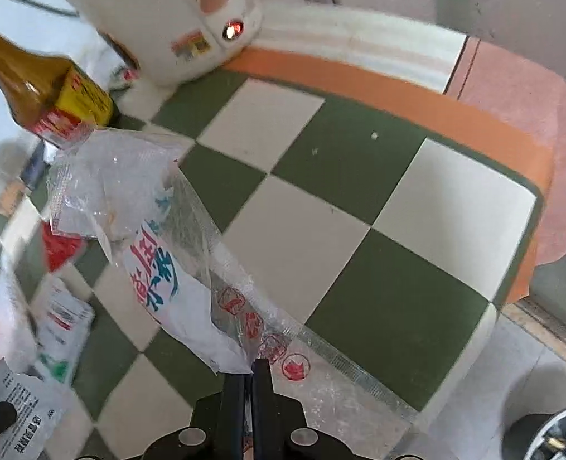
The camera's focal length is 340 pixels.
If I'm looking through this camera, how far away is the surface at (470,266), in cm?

15.9 cm

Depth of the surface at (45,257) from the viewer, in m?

0.296 m

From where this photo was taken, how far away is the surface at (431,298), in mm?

161 mm

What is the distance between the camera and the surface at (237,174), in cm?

23.7 cm

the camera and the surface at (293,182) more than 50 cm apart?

No

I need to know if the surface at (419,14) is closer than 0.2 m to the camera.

No

